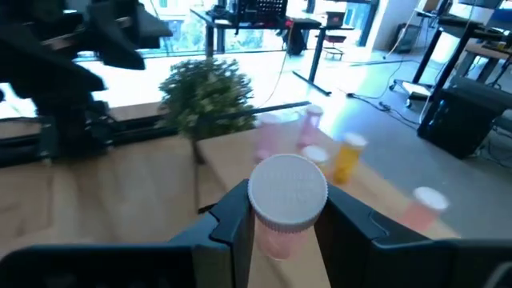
Prompt: Which of the white cap at pixel <286, 191> and the pink bottle at pixel <315, 112> is at the greater distance from the camera?
Response: pink bottle

Prompt: Does the white cap at pixel <286, 191> fit in 0.05m of space side to side? (Y/N)
Response: Y

